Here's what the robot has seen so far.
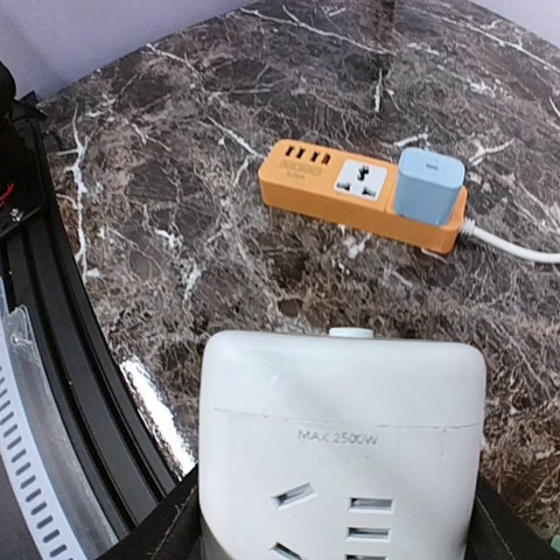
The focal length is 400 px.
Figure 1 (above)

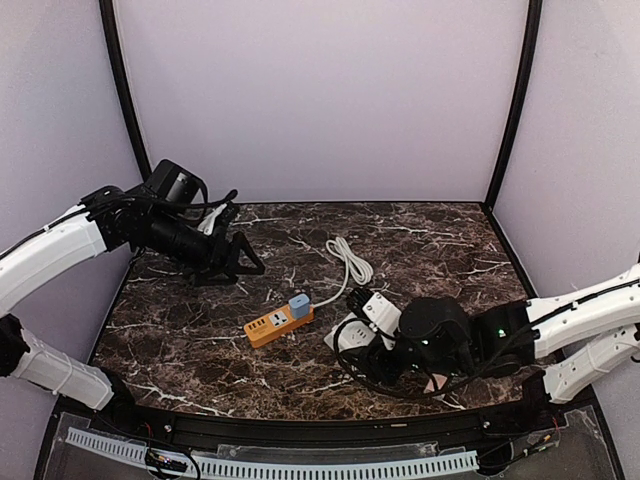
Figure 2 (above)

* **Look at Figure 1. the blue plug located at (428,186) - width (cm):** 3.9
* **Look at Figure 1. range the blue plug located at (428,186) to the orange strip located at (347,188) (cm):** 7.0
